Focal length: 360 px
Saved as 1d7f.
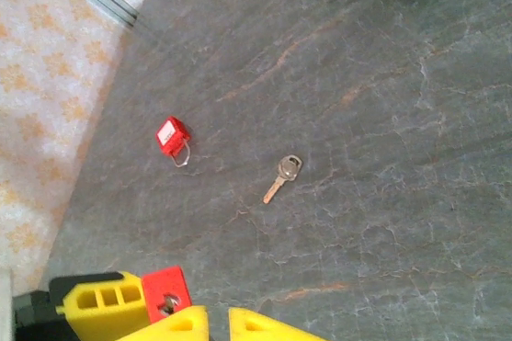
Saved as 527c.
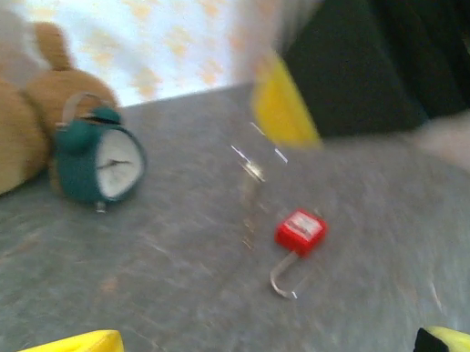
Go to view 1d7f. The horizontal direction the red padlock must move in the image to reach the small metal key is right.
